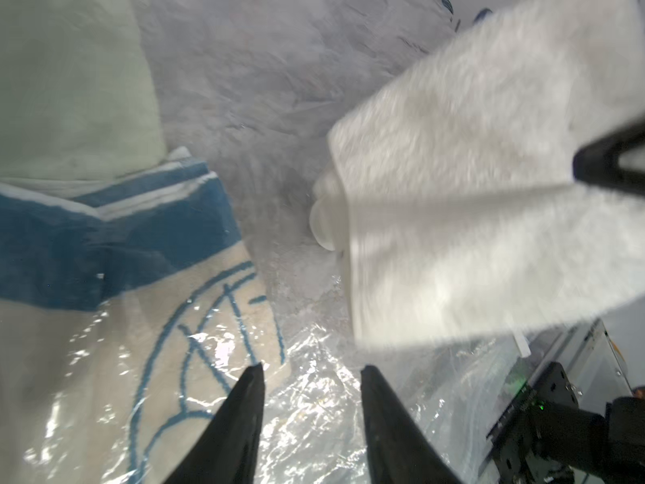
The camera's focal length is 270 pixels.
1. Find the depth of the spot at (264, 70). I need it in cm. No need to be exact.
roughly 30 cm
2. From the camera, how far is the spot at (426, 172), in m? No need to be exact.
roughly 0.15 m
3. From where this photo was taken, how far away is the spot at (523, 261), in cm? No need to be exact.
roughly 14 cm
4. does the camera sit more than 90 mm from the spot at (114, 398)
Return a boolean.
true
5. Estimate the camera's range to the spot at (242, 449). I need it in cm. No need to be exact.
roughly 8 cm
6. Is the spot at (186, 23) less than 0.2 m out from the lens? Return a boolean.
false
